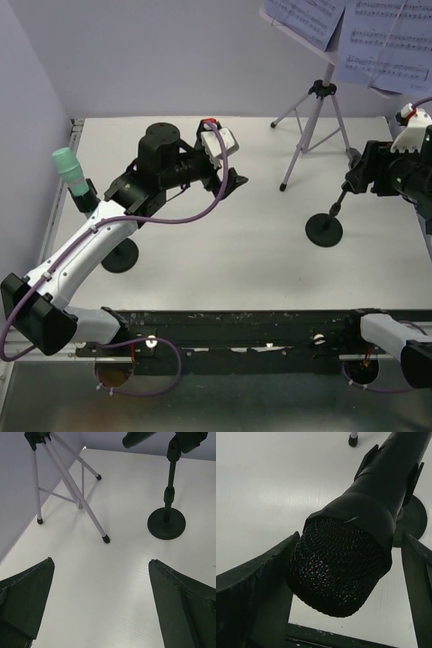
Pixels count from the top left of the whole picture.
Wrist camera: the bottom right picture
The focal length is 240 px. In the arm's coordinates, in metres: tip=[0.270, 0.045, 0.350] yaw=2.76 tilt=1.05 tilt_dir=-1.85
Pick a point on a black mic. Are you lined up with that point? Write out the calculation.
Black mic: pixel (390, 474)
Spot straight below the gripper: (350, 538)
Error right in the picture ≈ 0.025 m
Error up in the picture ≈ 0.040 m
Picture right, in the arm's axes = (cos(yaw), sin(yaw)) = (cos(2.76), sin(2.76)) = (-0.928, 0.372)
Picture up, in the arm's axes = (-sin(yaw), cos(yaw)) = (-0.372, -0.928)
Move = error right × picture right + error up × picture up = 0.025 × (-0.928, 0.372) + 0.040 × (-0.372, -0.928) = (-0.038, -0.028) m
Goal = tip + move = (0.270, 0.045) + (-0.038, -0.028) = (0.232, 0.017) m
Length of the move = √((-0.038)² + (-0.028)²) = 0.047 m
Lined up (within 0.02 m)? 0.047 ≥ 0.02, so no
